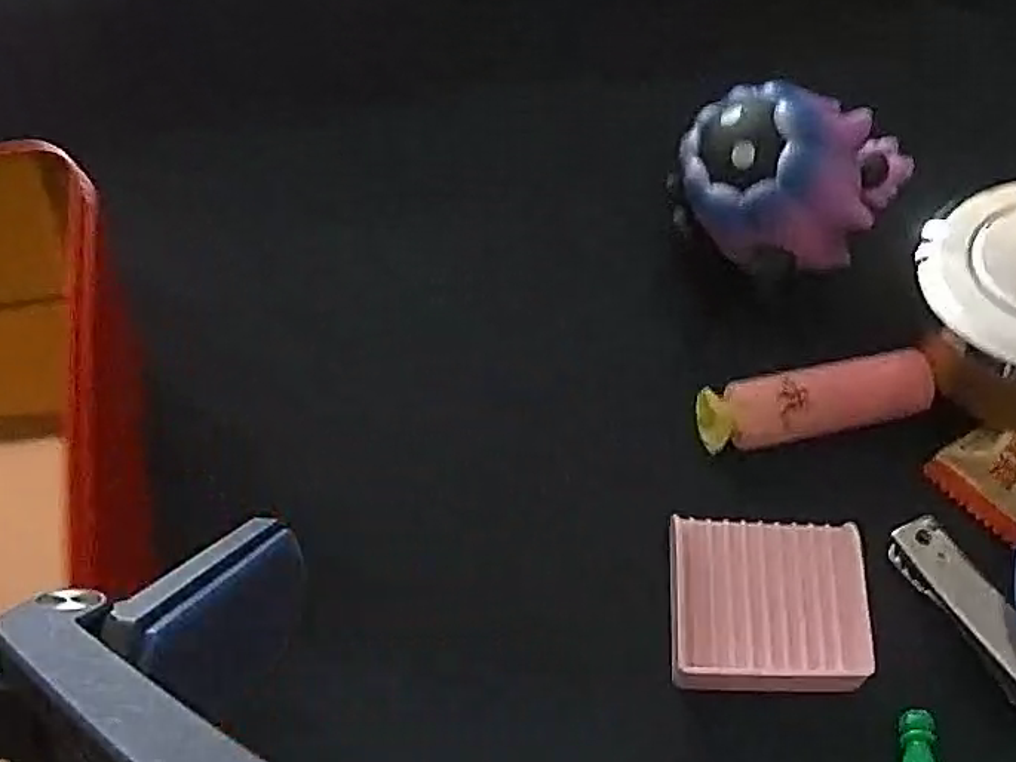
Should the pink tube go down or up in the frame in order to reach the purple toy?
up
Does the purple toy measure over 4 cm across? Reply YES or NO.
YES
